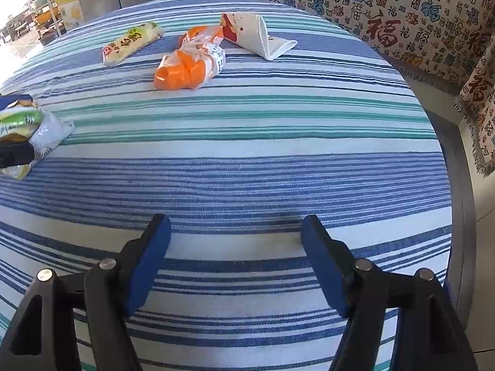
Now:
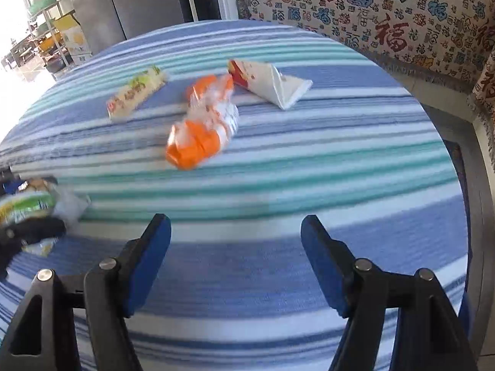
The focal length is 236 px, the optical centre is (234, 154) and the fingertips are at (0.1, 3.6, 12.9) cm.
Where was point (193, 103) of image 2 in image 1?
[184, 44]
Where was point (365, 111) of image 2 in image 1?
[346, 70]
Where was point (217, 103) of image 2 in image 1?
[207, 43]
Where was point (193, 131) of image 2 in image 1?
[182, 58]
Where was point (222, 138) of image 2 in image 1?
[208, 69]
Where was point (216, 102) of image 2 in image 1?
[206, 42]
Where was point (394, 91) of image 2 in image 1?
[376, 62]
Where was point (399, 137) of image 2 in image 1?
[380, 94]
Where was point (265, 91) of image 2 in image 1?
[252, 44]
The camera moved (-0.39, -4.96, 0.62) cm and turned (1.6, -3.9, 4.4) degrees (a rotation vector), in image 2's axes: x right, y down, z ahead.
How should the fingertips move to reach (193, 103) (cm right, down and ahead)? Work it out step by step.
In image 1: (184, 44)
Lens distortion: too large to triangulate
Depth by eye ~ 19.5 cm
Right of the camera = (x - centre x) * depth / focal length = (193 - 234) * 19.5 / 236 = -3.4 cm
Down from the camera = (y - centre y) * depth / focal length = (103 - 154) * 19.5 / 236 = -4.2 cm
From the fingertips = (right, down, depth) - fingertips = (-3.4, -4.2, 19.5) - (0.1, 3.6, 12.9) = (-3.5, -7.8, 6.6) cm
Would the fingertips close on that exact spot? no
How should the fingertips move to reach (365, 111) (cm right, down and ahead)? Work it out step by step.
In image 1: (346, 70)
Lens distortion: too large to triangulate
Depth by eye ~ 20.8 cm
Right of the camera ~ 13.2 cm
Down from the camera ~ -4.4 cm
From the fingertips = (right, down, depth) - fingertips = (13.2, -4.4, 20.8) - (0.1, 3.6, 12.9) = (13.1, -8.0, 7.9) cm
Would the fingertips close on that exact spot? no
